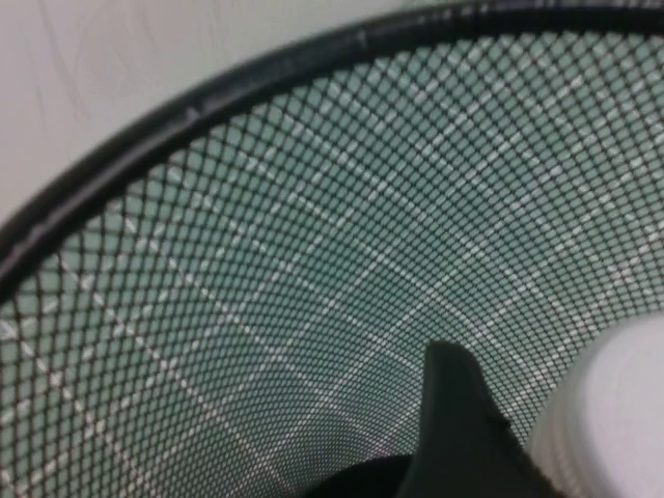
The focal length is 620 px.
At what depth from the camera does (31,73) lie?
30.2cm

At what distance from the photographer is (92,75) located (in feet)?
1.02

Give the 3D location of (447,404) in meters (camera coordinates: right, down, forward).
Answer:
(0.017, 0.021, 0.088)

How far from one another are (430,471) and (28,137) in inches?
11.39

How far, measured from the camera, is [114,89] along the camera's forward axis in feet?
1.03

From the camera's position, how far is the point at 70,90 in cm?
30.7

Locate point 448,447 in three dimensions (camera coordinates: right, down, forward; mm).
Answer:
(15, 23, 76)

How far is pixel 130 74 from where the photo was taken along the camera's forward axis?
1.035 feet

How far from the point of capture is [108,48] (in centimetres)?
31.5

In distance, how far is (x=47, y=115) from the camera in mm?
303

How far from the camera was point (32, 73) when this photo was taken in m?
0.30

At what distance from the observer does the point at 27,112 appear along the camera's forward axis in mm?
301

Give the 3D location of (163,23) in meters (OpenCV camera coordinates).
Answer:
(-0.084, -0.119, 0.321)
